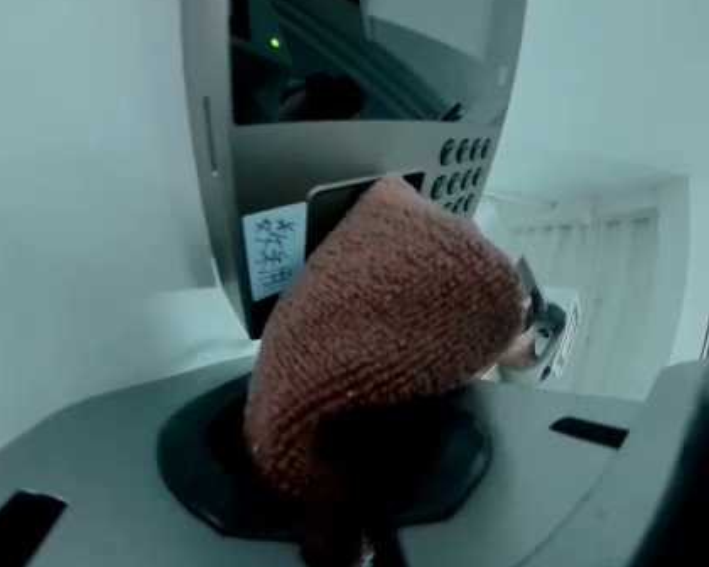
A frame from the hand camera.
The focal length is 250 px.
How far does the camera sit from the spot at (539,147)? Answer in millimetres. 965
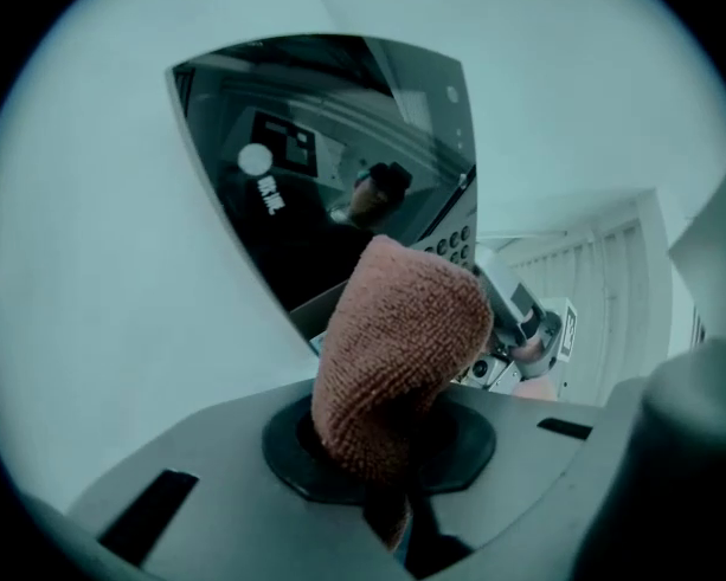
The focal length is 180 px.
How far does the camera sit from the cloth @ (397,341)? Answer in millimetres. 58
